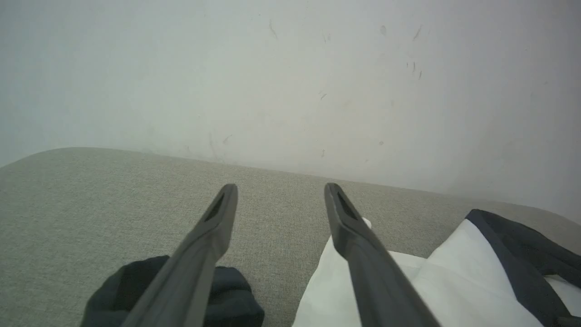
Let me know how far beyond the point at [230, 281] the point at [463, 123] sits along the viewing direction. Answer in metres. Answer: It's 0.312 meters farther away.
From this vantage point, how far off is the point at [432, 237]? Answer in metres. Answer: Close to 0.288 meters.
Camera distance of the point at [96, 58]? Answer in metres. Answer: 0.450 meters.
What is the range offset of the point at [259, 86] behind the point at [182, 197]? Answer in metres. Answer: About 0.173 meters further away.
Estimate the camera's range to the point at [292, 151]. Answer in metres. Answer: Looks like 0.537 meters.
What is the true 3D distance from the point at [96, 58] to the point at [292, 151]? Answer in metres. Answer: Looks like 0.457 meters.
